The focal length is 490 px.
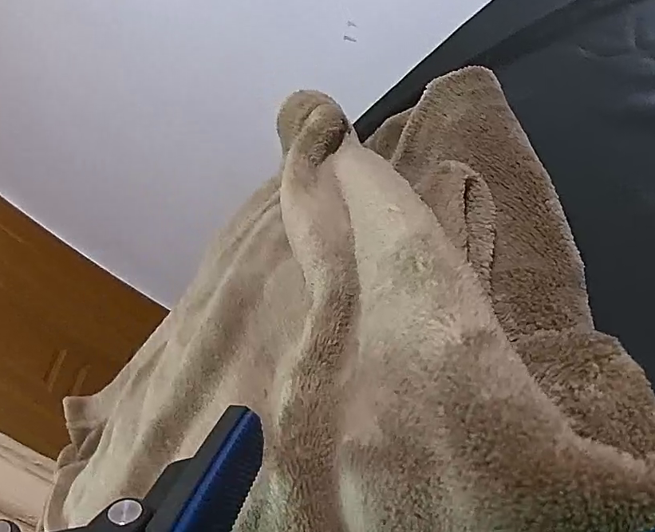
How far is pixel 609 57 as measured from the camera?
0.631 feet

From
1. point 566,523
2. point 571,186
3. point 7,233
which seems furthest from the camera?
point 7,233

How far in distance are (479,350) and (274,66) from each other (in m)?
1.31

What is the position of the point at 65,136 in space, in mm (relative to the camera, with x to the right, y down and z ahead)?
(-850, -404, 1378)

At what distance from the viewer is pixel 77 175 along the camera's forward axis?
57.34 inches

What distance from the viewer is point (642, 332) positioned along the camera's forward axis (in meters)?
0.12

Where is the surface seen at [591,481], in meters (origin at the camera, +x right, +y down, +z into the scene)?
(0.045, 0.038, 0.071)

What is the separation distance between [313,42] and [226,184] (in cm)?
50.0

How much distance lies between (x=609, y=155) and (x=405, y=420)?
0.449ft

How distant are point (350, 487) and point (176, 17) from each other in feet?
4.49

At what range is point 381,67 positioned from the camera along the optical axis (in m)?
1.28

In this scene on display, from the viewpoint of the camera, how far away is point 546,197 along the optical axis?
0.485ft

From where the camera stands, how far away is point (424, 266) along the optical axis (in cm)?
12.0

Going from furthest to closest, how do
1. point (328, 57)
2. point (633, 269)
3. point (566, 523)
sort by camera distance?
1. point (328, 57)
2. point (633, 269)
3. point (566, 523)

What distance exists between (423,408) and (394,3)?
51.39 inches

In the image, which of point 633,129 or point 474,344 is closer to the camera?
point 474,344

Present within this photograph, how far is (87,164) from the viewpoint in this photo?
143.7 centimetres

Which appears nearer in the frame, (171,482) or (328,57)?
(171,482)

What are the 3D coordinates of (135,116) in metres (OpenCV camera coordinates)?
(-0.585, -0.438, 1.350)

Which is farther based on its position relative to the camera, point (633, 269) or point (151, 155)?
point (151, 155)

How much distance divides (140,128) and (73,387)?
83.2cm

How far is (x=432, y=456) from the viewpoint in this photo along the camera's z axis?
0.09 m

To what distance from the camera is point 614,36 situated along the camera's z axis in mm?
196
